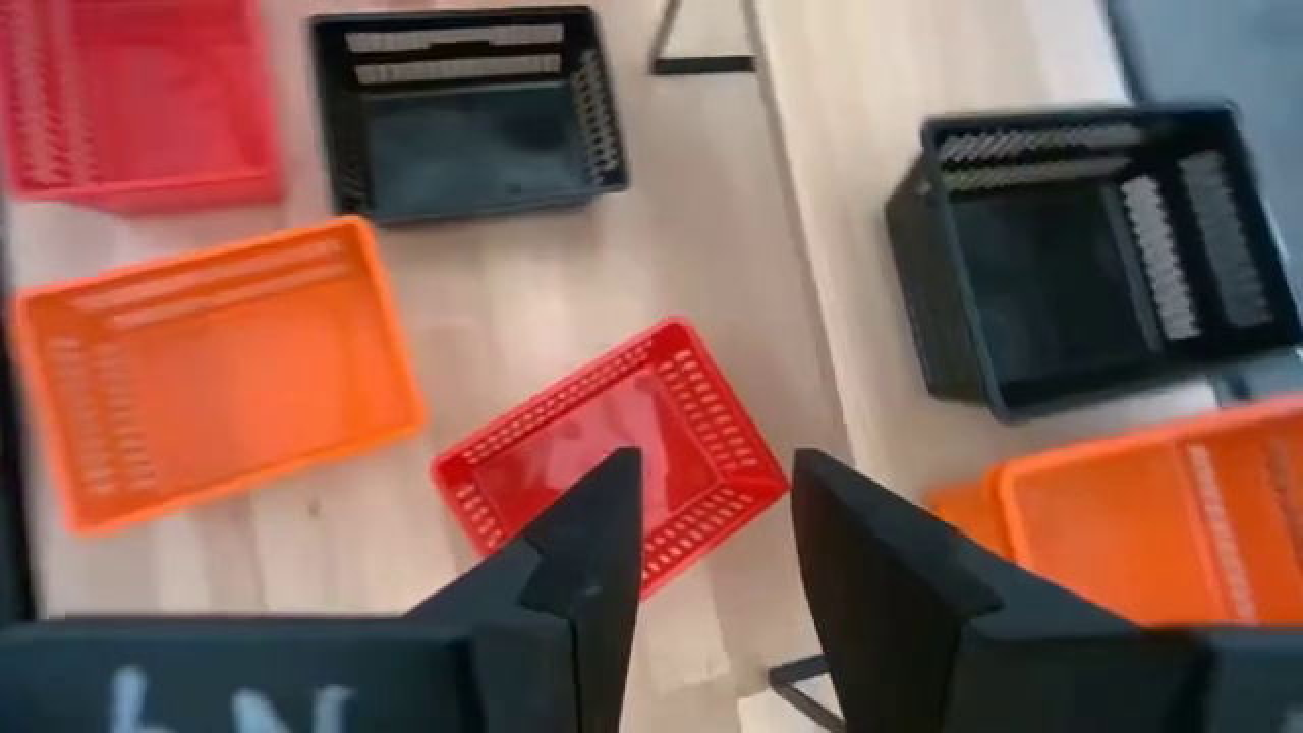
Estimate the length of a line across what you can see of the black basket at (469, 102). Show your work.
Physical size ~ 15.6 cm
Opposite edges: (323, 121), (611, 99)
Size in pixels = sqrt((611 - 323)**2 + (121 - 99)**2) = 289 px
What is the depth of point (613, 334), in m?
0.40
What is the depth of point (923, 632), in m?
0.07
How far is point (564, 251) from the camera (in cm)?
40.4
